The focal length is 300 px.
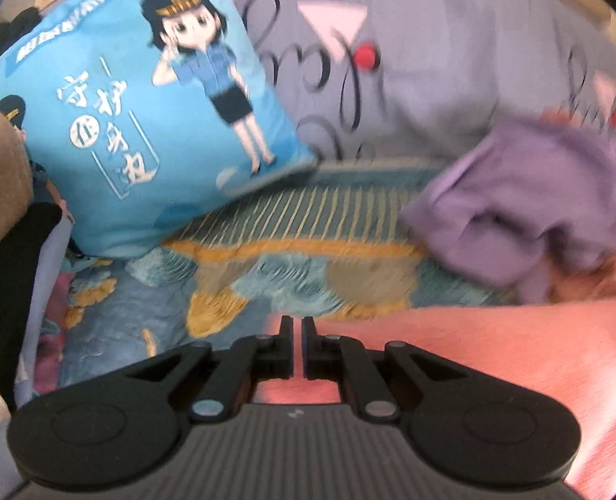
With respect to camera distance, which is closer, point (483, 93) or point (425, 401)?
point (425, 401)

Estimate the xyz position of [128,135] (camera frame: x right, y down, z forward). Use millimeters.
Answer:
(-182, -118, 242)

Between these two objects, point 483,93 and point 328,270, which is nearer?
point 328,270

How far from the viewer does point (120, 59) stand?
21.2cm

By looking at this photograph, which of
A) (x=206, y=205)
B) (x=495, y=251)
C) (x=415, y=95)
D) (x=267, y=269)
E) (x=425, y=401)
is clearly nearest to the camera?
(x=425, y=401)

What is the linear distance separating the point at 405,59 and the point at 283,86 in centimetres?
19.0

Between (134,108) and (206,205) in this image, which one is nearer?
(134,108)

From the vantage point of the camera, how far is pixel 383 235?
0.320 metres

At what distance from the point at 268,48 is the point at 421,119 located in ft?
0.836

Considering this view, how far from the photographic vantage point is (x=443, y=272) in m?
0.276

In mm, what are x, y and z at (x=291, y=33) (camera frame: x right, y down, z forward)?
(-20, -323, 351)

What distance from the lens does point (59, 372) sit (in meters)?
0.189

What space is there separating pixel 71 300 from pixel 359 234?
13.33 inches

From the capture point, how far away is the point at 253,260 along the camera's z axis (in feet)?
1.034

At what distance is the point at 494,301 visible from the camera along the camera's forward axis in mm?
247

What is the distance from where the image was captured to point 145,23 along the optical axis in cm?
20.9

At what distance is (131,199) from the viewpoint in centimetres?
26.5

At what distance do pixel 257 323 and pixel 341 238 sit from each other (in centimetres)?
13.2

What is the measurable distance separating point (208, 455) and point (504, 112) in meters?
0.532

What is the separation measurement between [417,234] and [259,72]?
0.270m

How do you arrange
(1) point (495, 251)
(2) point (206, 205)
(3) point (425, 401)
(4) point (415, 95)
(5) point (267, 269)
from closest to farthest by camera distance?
(3) point (425, 401)
(1) point (495, 251)
(5) point (267, 269)
(2) point (206, 205)
(4) point (415, 95)

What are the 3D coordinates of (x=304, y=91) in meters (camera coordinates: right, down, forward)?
(-0.003, -0.236, 0.393)

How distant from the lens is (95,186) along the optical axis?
239 mm
